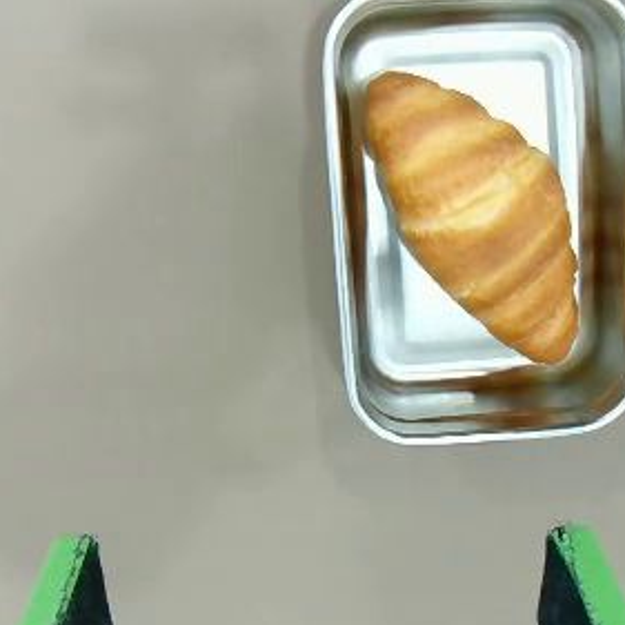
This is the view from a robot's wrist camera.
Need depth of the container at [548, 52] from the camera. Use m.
0.334 metres
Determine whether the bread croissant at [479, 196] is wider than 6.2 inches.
no
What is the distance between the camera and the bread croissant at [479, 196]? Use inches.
12.1 inches
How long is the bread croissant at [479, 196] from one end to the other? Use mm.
120 millimetres
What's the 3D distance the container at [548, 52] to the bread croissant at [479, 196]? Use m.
0.087 metres
